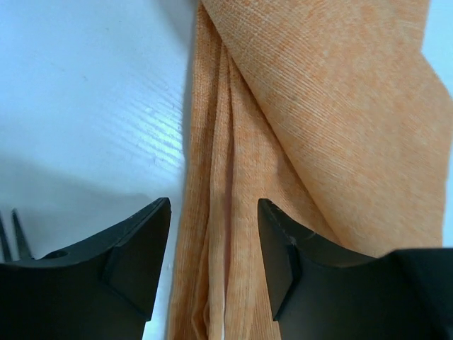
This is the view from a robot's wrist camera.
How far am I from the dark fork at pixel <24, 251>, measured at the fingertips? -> 98mm
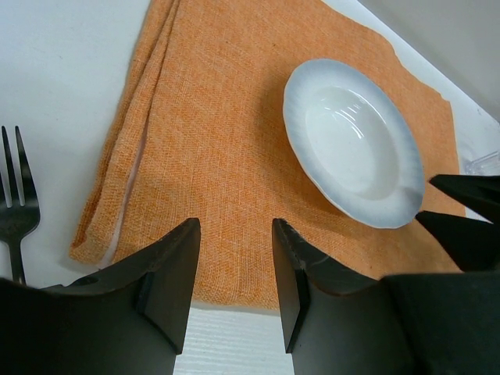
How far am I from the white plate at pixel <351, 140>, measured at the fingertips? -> 224mm
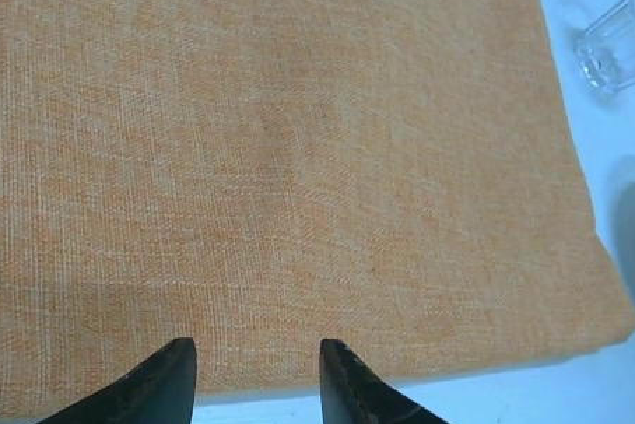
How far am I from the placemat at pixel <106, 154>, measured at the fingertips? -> 115mm
